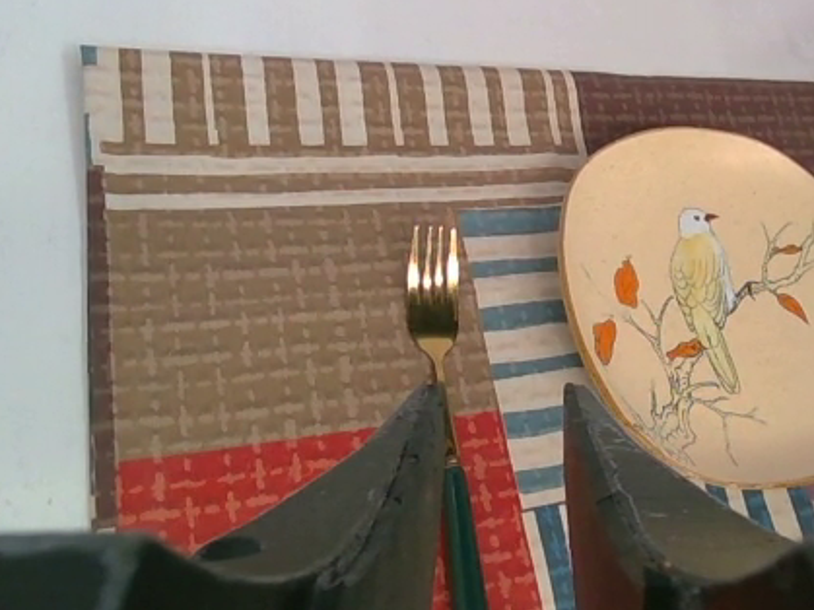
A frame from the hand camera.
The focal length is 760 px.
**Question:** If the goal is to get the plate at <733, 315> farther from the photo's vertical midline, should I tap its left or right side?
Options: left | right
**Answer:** left

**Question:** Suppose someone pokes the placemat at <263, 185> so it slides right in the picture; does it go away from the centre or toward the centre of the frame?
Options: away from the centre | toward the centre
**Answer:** toward the centre

